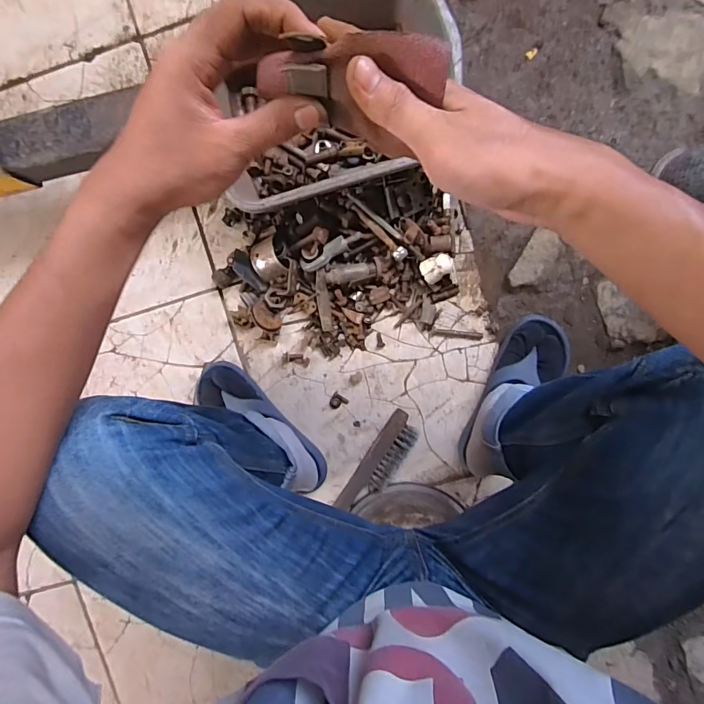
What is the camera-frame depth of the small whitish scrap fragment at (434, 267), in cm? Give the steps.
Edge pixels: (421, 276), (452, 258)
Actual size parallel to the image plane ≈ 5.3 cm
Apparent size = sqrt((452 - 421)^2 + (276 - 258)^2) = 36 px
Focal length ≈ 440 px
Depth = focal length * actual size / apparent size = 440 * 5.3 / 36 = 64.8 cm
